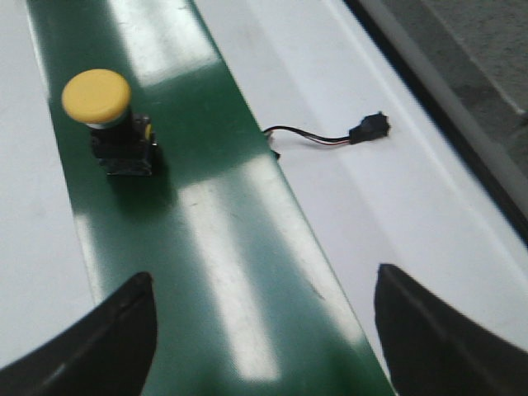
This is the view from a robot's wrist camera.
> On a centred gripper, which side is a bumper pad against the yellow button at column 96, row 96 least needed, left or right? Return JSON.
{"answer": "right"}
> Which half of the photo, left or right, would you crop off to get rid of the yellow button at column 96, row 96? Return JSON.
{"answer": "left"}
